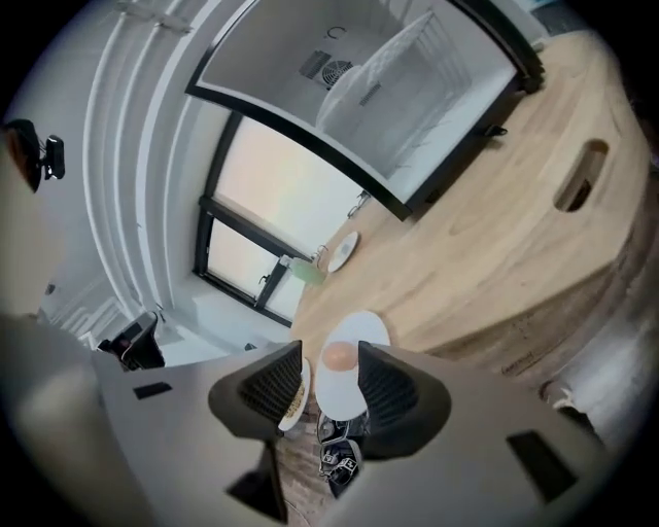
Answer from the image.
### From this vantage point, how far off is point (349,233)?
Approx. 57.7 cm.

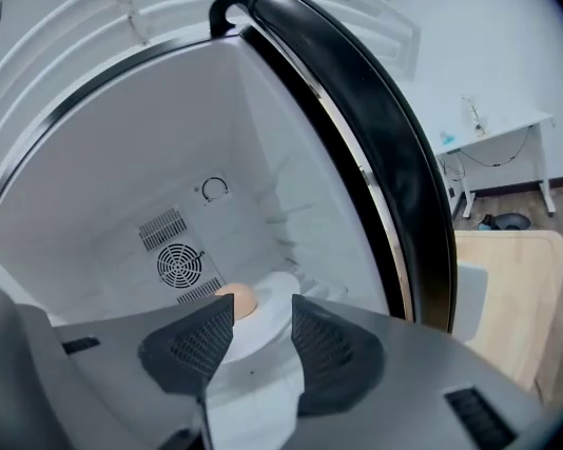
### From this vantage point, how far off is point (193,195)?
Approx. 25.6 cm.

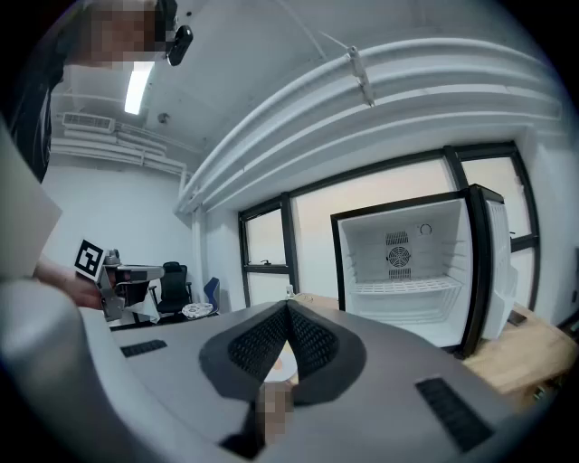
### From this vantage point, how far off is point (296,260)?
Approx. 148.6 cm.

